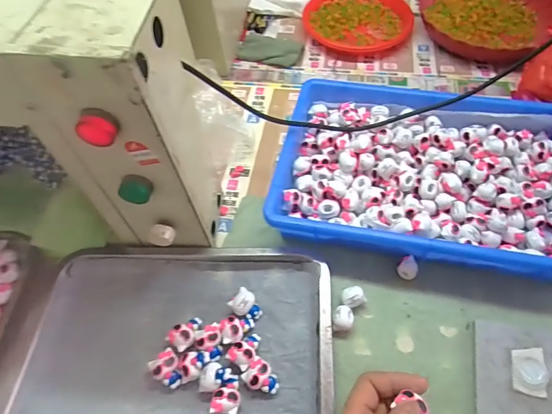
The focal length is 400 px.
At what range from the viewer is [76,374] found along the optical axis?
0.421m

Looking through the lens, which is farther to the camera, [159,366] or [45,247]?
[45,247]

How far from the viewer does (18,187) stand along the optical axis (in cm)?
54.8

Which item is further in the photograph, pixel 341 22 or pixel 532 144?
pixel 341 22

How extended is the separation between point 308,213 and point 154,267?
0.190 meters

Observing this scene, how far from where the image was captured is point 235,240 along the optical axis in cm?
49.4

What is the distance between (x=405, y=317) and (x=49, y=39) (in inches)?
15.80

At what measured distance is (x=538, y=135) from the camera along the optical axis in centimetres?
50.5

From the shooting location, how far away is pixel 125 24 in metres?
0.276

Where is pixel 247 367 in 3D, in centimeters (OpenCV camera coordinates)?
(-2.6, 15.6, 40.2)

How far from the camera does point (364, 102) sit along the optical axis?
1.804ft

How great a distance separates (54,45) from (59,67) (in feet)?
0.047

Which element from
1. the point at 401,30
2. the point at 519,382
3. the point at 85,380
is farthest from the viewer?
the point at 401,30

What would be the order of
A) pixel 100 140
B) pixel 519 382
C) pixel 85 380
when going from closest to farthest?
1. pixel 100 140
2. pixel 519 382
3. pixel 85 380

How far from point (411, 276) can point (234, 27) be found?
0.534 meters

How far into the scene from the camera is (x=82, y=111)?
304 mm

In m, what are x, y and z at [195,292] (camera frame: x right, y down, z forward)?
(-0.089, 0.096, 0.463)

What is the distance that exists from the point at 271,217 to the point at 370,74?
344mm

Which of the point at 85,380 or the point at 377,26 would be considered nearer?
the point at 85,380

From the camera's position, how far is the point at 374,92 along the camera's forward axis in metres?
0.537

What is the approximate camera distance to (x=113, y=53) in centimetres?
26.1

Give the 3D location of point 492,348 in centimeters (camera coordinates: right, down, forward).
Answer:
(21.6, 14.1, 38.7)

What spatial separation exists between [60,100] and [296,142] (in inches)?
11.16
